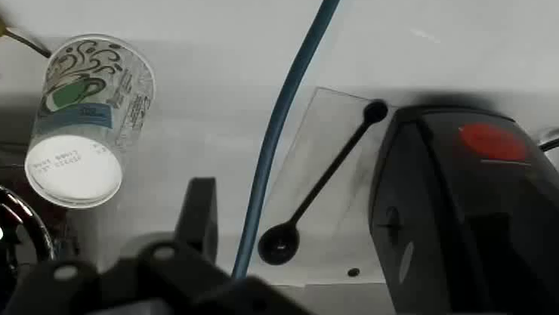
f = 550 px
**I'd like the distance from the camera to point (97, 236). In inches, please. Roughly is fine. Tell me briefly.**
Point (97, 236) has a depth from the camera of 21 inches.

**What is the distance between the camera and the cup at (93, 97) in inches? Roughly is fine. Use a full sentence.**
As far as I can tell, the cup at (93, 97) is 14 inches from the camera.

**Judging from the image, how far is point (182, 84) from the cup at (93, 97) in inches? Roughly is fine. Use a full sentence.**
The actual distance between point (182, 84) and the cup at (93, 97) is close to 4 inches.

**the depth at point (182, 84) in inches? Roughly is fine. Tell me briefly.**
From the lens, point (182, 84) is about 18 inches away.

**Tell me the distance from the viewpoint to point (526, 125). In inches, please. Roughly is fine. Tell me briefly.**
The camera is separated from point (526, 125) by 20 inches.

